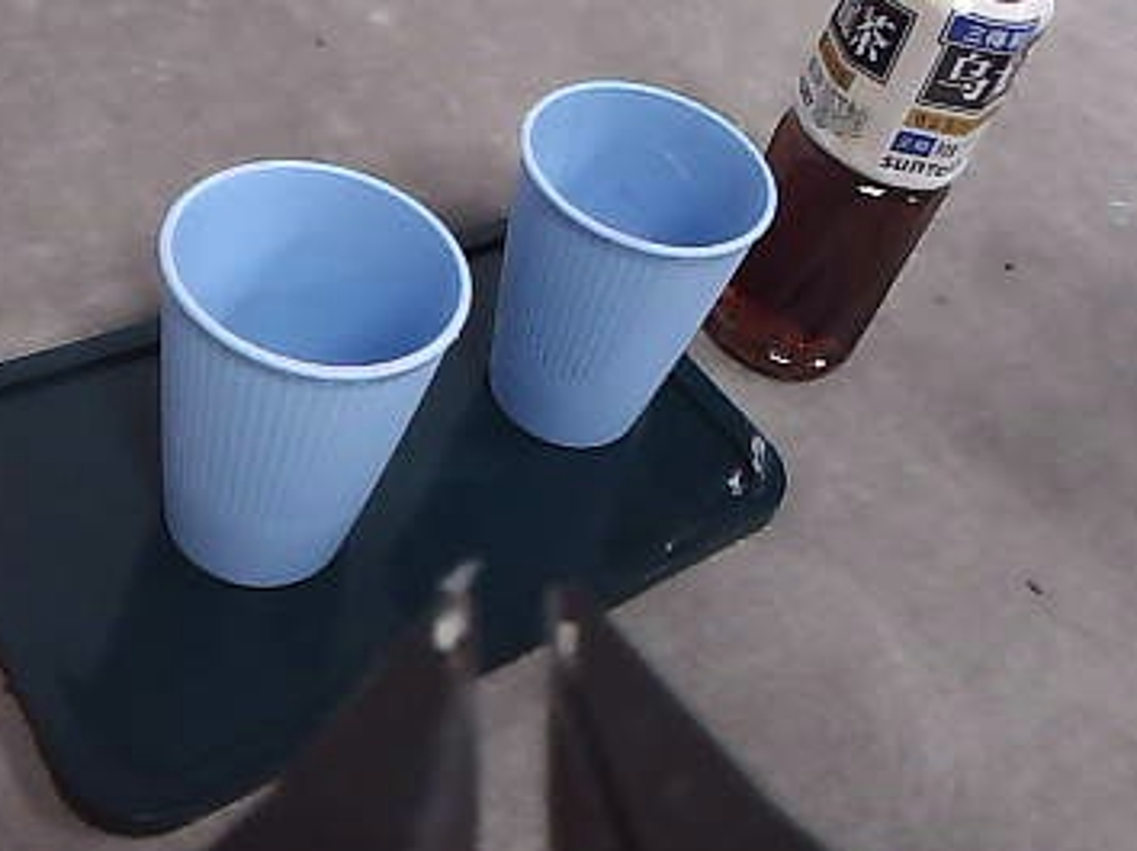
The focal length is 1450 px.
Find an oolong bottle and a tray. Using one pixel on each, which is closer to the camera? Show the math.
Oolong bottle: pixel (894, 123), depth ~ 46.6 cm
Tray: pixel (75, 570), depth ~ 42.4 cm
Depths: 42.4 < 46.6
Closer: tray
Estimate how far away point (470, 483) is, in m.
0.486
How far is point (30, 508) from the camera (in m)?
0.435
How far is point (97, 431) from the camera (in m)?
0.462
